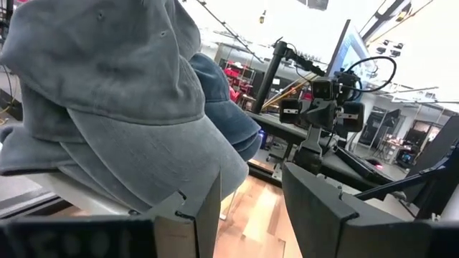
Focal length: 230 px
gripper advance to level with the grey hat at column 114, row 107	3.3 inches
offset from gripper axis to the grey hat at column 114, row 107	4.1 inches left; 0.4 inches up
